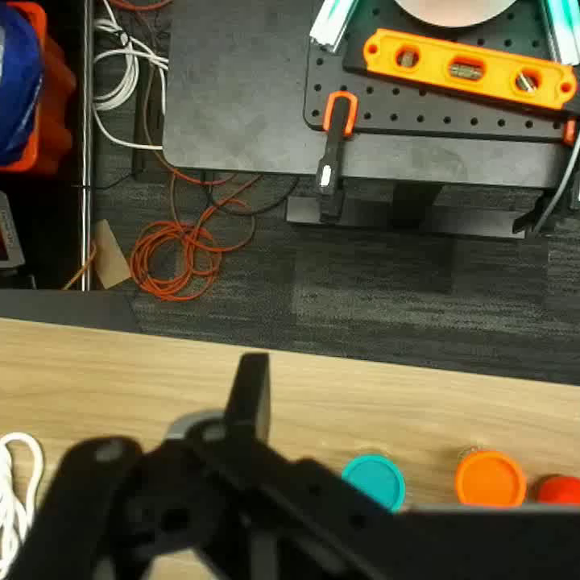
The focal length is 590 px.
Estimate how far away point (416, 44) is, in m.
0.56
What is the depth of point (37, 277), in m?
1.57
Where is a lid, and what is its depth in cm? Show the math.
Position in the image: (489, 474)
Edges: (455, 479), (525, 479)
Size in the image = 525 - 455 = 70 px
Real size: about 5.2 cm
Depth = focal length * real size / size in the image = 590 * 5.2 / 70 = 43.8 cm
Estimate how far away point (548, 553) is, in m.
0.09
